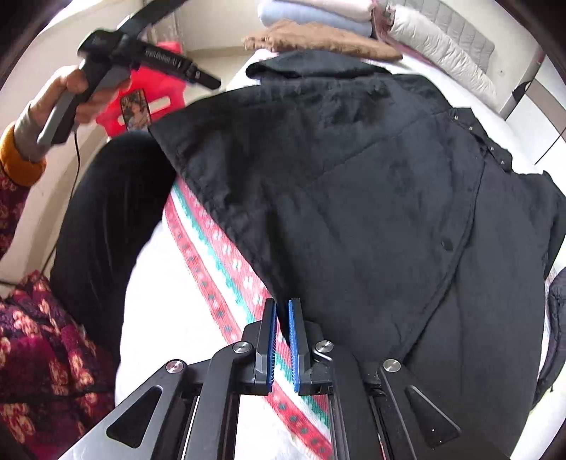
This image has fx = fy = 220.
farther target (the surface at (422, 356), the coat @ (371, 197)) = the coat @ (371, 197)
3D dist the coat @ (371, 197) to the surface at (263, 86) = 17.9 cm
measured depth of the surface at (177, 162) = 14.6 cm
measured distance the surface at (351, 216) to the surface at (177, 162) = 14.6 cm
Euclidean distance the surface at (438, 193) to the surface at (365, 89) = 20.1 cm
